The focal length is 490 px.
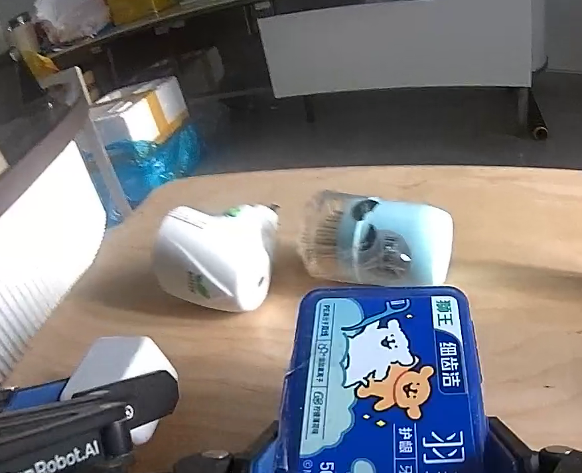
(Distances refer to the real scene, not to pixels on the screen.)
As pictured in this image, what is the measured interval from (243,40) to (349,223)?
135.9 centimetres

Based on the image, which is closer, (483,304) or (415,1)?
(483,304)

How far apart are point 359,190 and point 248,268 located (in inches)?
4.84

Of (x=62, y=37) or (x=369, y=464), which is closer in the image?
(x=369, y=464)

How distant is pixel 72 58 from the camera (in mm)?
1299

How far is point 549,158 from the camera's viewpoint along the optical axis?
100.7 cm

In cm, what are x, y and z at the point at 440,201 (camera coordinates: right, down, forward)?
(9.2, -2.3, 30.1)

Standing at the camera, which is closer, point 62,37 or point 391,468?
point 391,468

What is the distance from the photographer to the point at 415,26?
0.942m

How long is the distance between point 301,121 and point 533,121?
2.105ft

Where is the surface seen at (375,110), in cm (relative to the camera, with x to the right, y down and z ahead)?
(22.8, -36.2, 137.1)

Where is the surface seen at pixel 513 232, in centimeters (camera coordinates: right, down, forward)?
(12.5, -0.5, 26.2)

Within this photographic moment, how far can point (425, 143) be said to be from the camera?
1.164 m

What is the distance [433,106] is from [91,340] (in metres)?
1.240

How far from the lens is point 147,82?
4.127 feet

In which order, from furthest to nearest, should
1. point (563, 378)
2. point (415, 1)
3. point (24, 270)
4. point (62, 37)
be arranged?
point (62, 37)
point (415, 1)
point (24, 270)
point (563, 378)

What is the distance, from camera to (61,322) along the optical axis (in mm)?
298

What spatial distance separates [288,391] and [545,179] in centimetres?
25.6

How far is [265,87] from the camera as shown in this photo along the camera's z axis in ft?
4.151

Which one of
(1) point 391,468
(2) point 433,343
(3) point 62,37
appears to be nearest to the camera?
(1) point 391,468

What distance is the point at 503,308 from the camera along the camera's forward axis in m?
0.217

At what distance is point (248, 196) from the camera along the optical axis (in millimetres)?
363

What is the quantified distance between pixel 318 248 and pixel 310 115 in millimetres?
1208
